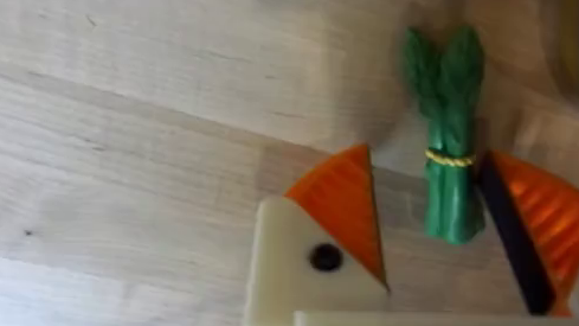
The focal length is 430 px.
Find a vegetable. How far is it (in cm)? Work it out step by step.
Location: (448, 140)
Edge pixels: (442, 47), (451, 243)
Apparent size = sqrt((451 - 442)^2 + (243 - 47)^2) = 196 px
True size ≈ 9.3 cm
Depth = focal length * true size / apparent size = 430 * 9.3 / 196 = 20.4 cm
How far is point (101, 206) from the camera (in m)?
0.204
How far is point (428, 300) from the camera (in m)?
0.233
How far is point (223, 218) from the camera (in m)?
0.213
